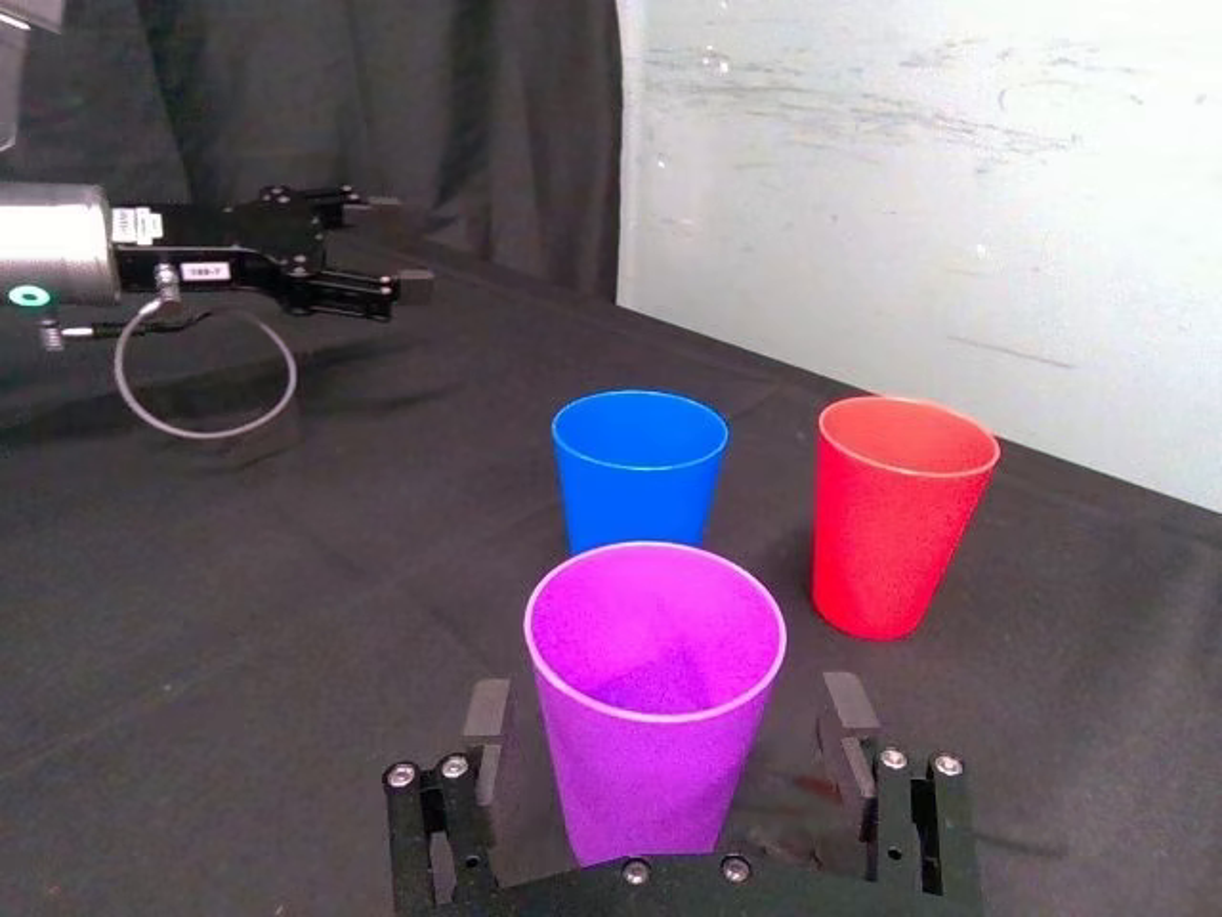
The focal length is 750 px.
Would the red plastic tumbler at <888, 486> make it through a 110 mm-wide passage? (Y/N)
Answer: Y
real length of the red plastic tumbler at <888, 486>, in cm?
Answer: approximately 9.4 cm
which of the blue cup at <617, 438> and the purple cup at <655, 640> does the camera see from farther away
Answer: the blue cup
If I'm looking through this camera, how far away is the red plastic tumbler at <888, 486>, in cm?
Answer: approximately 25.2 cm
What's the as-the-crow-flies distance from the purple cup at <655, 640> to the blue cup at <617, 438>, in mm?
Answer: approximately 107 mm
